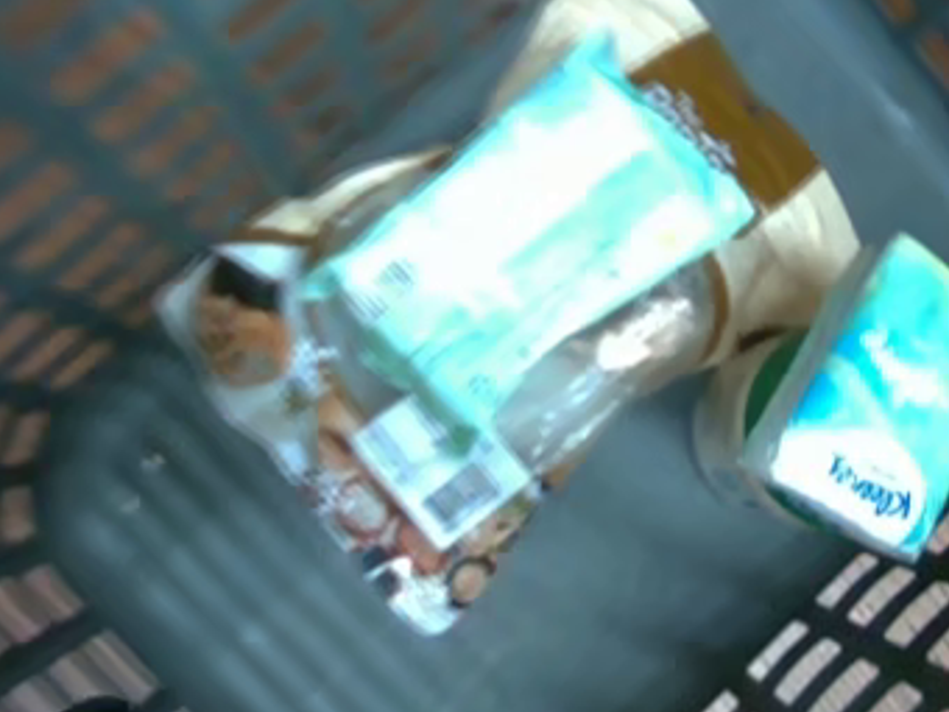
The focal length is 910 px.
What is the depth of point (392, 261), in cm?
28.7
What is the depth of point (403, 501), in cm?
30.8
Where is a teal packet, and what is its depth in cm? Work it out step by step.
Location: (576, 202)
Endpoints: (379, 374), (674, 126)
Size in the image = sqrt((674 - 379)**2 + (374 - 126)**2) = 385 px
True size ~ 12.4 cm
Depth = focal length * true size / size in the image = 910 * 12.4 / 385 = 29.3 cm
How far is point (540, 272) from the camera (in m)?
0.286
